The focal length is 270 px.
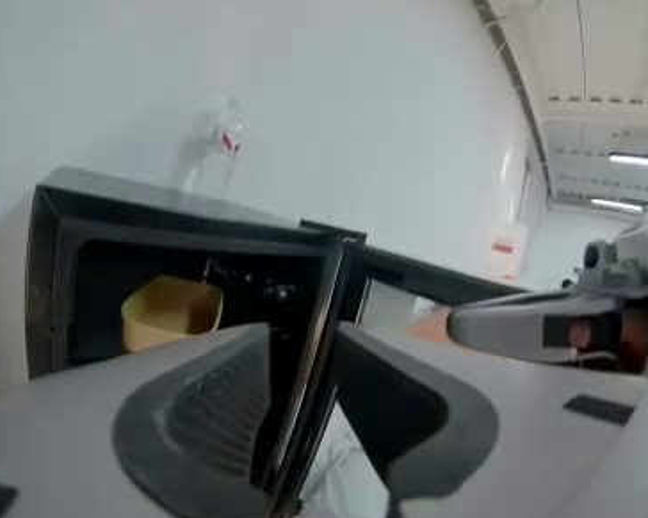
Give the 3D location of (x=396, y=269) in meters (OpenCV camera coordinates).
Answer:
(0.090, 0.015, 0.339)

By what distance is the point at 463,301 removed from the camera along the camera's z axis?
0.29 metres

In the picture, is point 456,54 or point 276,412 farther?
point 456,54

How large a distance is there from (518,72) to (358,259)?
2.90 meters

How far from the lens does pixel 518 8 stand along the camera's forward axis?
49.23 inches

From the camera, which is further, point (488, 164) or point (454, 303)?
point (488, 164)

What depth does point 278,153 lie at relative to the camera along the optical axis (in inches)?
26.30

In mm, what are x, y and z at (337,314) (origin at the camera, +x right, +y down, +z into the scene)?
(19, 79, 390)

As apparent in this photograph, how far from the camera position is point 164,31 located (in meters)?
0.37

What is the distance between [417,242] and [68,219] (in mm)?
1361

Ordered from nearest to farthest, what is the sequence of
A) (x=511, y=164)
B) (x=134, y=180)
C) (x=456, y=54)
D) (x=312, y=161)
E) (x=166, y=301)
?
(x=166, y=301)
(x=134, y=180)
(x=312, y=161)
(x=456, y=54)
(x=511, y=164)

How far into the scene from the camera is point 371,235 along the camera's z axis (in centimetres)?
105.4

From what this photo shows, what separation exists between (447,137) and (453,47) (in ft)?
1.76

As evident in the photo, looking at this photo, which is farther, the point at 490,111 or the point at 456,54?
the point at 490,111

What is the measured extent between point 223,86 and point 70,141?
35.3 centimetres

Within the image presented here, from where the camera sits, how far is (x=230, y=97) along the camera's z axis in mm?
525

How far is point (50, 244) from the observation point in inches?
5.57

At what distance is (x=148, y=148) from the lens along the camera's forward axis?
0.45 meters

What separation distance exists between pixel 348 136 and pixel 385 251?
60.2cm

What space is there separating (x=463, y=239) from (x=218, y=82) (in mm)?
1831

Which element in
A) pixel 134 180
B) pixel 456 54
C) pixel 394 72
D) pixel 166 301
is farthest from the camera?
pixel 456 54

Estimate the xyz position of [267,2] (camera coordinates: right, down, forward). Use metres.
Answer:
(-0.133, -0.651, 0.481)

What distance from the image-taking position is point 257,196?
66.9cm
